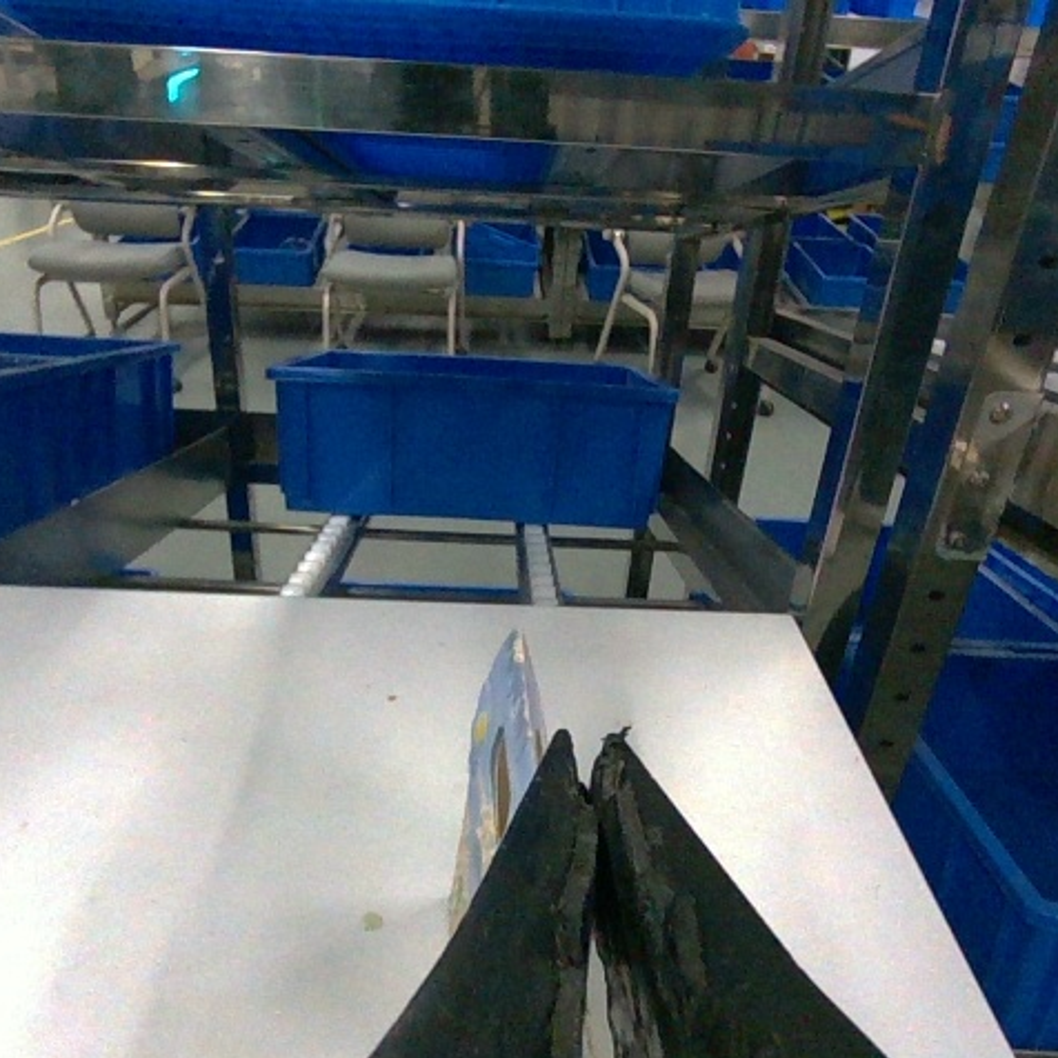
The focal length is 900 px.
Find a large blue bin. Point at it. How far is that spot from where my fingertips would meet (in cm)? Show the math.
Where the fingertips would meet: pixel (588, 752), depth ≈ 10.1 cm
Large blue bin: pixel (383, 434), depth ≈ 103.6 cm
Forward = object depth - fingertip depth = 103.6 - 10.1 = 93.5 cm
Right of the fingertips ≈ -15.5 cm
Down from the fingertips ≈ -15.8 cm
Total distance = sqrt(forward^2 + right^2 + down^2) = sqrt(93.5^2 + (-15.5)^2 + (-15.8)^2) = 96.1 cm
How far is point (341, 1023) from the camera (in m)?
0.355
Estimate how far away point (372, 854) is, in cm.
43.4
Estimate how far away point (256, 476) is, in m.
1.380
